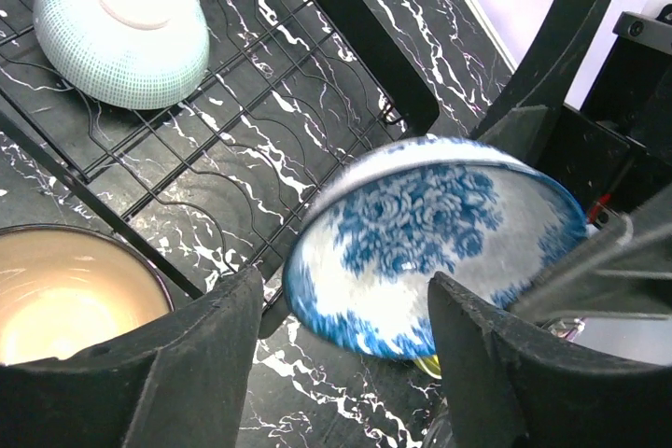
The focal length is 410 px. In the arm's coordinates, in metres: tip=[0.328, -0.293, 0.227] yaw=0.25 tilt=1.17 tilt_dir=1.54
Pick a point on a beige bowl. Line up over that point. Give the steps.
Beige bowl: at (47, 299)
Going straight down, the gripper lands at: (298, 282)
Offset right in the picture ≈ -0.098 m
Offset up in the picture ≈ -0.007 m
Picture right, in the arm's axes = (cos(yaw), sin(yaw)) = (cos(0.25), sin(0.25)) = (0.969, 0.247)
Picture up, in the arm's axes = (-sin(yaw), cos(yaw)) = (-0.247, 0.969)
Move = offset right · picture right + offset up · picture up = -0.098 · (0.969, 0.247) + (-0.007) · (-0.247, 0.969) = (-0.093, -0.031) m
New position = tip + move = (0.328, -0.293) + (-0.093, -0.031) = (0.235, -0.324) m
Distance to move = √((-0.093)² + (-0.031)²) = 0.098 m
Lined up already (within 0.02 m)? 0.098 ≥ 0.02, so no
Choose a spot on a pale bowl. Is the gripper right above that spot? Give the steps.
Pale bowl: at (120, 47)
Going straight down, the gripper lands at: (298, 282)
Offset right in the picture ≈ -0.080 m
Offset up in the picture ≈ 0.148 m
Picture right, in the arm's axes = (cos(yaw), sin(yaw)) = (cos(0.25), sin(0.25)) = (0.969, 0.247)
Picture up, in the arm's axes = (-sin(yaw), cos(yaw)) = (-0.247, 0.969)
Move = offset right · picture right + offset up · picture up = -0.080 · (0.969, 0.247) + 0.148 · (-0.247, 0.969) = (-0.114, 0.124) m
New position = tip + move = (0.328, -0.293) + (-0.114, 0.124) = (0.214, -0.169) m
Distance to move = √((-0.114)² + 0.124²) = 0.168 m
Lined up (within 0.02 m)? 0.168 ≥ 0.02, so no
